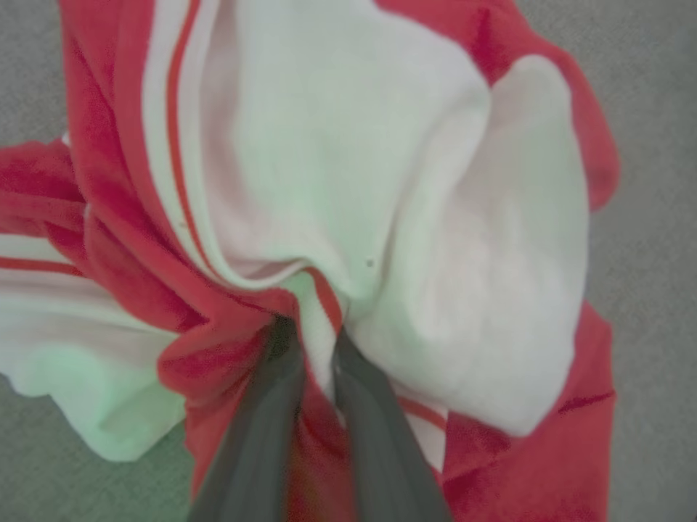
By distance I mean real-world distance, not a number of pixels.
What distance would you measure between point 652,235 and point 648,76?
0.074 m

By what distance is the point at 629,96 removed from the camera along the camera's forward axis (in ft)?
0.500

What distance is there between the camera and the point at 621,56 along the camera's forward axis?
0.155m

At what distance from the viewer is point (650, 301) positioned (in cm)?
14.1

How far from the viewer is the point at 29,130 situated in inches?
4.09

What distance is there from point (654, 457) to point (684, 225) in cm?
9.3

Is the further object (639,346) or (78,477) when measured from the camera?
(639,346)

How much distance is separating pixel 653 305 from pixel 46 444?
0.693 feet

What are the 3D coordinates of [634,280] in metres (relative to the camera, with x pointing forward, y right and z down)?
(0.140, 0.110, 0.008)

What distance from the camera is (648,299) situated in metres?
0.141

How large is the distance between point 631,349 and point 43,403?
19.7 cm

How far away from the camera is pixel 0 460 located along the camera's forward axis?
0.294 ft

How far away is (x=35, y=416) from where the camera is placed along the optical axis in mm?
93

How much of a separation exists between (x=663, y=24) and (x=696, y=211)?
9.4 cm

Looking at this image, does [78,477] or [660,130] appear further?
[660,130]

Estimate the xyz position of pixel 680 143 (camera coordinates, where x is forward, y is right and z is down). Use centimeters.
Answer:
(15.5, 14.5, -5.1)

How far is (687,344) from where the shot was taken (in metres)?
0.143

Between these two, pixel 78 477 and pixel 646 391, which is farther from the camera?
pixel 646 391

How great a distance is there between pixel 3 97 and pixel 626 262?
0.231m

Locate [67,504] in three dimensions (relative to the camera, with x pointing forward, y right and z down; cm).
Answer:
(9.2, -7.8, 6.8)

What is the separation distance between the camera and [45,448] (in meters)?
0.092
